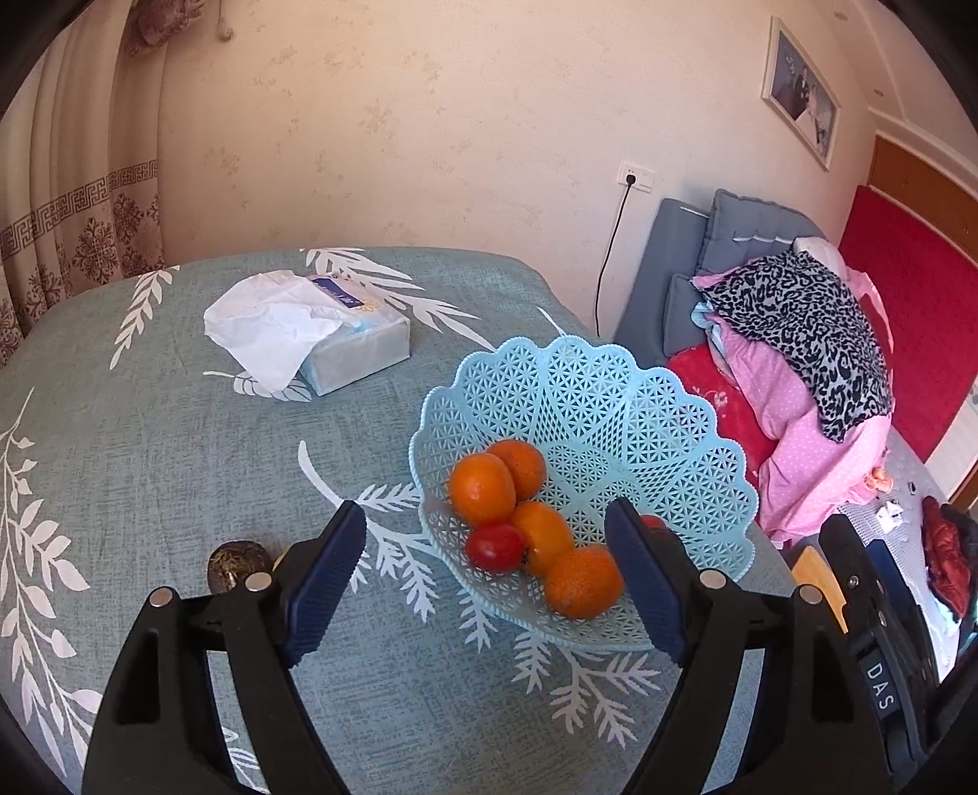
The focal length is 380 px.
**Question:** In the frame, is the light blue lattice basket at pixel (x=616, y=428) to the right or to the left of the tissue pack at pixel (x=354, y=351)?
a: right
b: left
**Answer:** a

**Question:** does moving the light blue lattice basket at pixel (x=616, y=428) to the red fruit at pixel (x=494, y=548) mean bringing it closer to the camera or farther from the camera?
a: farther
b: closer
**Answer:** b

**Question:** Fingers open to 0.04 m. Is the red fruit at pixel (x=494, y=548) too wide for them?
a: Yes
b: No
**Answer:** b

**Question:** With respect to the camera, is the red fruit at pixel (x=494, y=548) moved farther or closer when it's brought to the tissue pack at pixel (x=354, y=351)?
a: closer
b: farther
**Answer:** b

